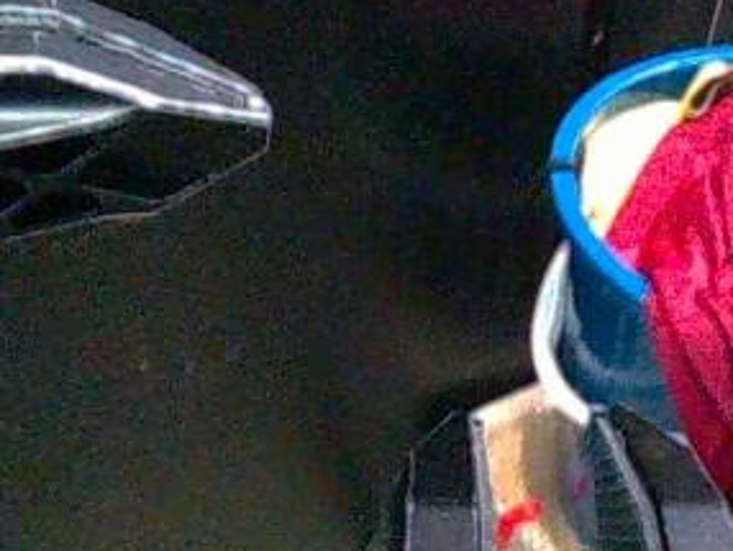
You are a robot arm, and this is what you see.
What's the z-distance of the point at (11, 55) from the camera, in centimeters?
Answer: 12.4
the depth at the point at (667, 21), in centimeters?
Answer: 73.3
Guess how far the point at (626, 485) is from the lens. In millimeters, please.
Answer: 95
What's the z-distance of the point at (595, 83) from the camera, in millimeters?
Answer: 730
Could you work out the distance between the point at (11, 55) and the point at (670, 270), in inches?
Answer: 20.7
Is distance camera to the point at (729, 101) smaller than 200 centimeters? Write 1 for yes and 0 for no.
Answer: 1
